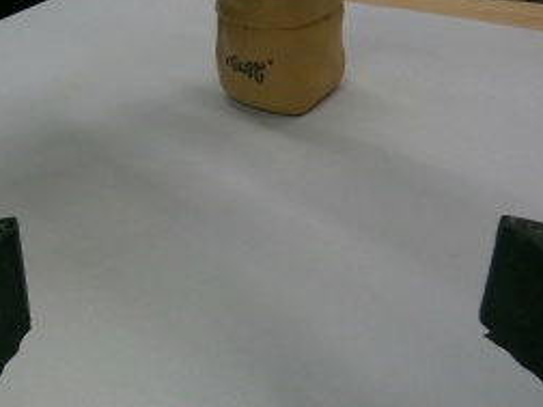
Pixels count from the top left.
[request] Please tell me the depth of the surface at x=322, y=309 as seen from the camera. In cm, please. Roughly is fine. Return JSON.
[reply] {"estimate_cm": 19}
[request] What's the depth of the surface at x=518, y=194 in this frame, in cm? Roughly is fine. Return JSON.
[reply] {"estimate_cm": 23}
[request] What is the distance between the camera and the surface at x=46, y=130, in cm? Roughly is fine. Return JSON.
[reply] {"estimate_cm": 33}
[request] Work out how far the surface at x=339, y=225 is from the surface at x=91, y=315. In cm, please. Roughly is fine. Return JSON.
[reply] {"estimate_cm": 12}
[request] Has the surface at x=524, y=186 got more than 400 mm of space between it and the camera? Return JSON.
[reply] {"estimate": false}
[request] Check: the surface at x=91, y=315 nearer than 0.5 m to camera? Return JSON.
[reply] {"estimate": true}
